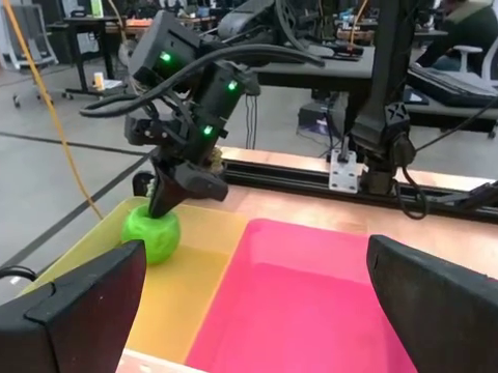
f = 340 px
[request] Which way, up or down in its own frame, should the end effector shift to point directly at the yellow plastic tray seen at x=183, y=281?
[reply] down
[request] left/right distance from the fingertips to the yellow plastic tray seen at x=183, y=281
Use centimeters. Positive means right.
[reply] -6.4
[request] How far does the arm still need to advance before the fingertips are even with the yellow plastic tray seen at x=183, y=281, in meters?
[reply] 0.273
